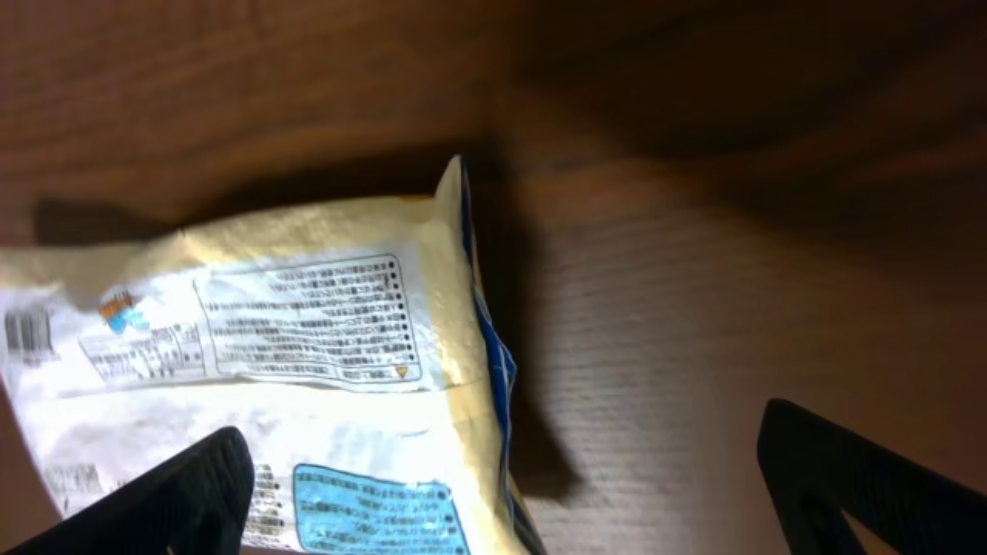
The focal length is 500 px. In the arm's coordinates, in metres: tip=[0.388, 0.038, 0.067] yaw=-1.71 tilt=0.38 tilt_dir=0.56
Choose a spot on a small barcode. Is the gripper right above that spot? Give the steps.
Small barcode: pixel (25, 324)
Spot straight below the gripper: (545, 350)
Offset right in the picture ≈ -0.184 m
Offset up in the picture ≈ 0.003 m
Picture right, in the arm's axes = (cos(yaw), sin(yaw)) = (cos(-1.71), sin(-1.71)) = (-0.139, -0.990)
Picture up, in the arm's axes = (-sin(yaw), cos(yaw)) = (0.990, -0.139)
Move = offset right × picture right + offset up × picture up = -0.184 × (-0.139, -0.990) + 0.003 × (0.990, -0.139) = (0.029, 0.182) m
New position = tip + move = (0.388, 0.038) + (0.029, 0.182) = (0.417, 0.220) m
Distance to move = √(0.029² + 0.182²) = 0.184 m
Lined up (within 0.02 m)? 0.184 ≥ 0.02, so no
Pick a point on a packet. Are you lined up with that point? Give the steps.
Packet: pixel (286, 324)
Spot straight below the gripper: (545, 350)
Offset right in the picture ≈ -0.074 m
Offset up in the picture ≈ 0.011 m
Picture right, in the arm's axes = (cos(yaw), sin(yaw)) = (cos(-1.71), sin(-1.71)) = (-0.139, -0.990)
Picture up, in the arm's axes = (-sin(yaw), cos(yaw)) = (0.990, -0.139)
Move = offset right × picture right + offset up × picture up = -0.074 × (-0.139, -0.990) + 0.011 × (0.990, -0.139) = (0.021, 0.072) m
New position = tip + move = (0.388, 0.038) + (0.021, 0.072) = (0.409, 0.110) m
Distance to move = √(0.021² + 0.072²) = 0.075 m
Lined up (within 0.02 m)? 0.075 ≥ 0.02, so no
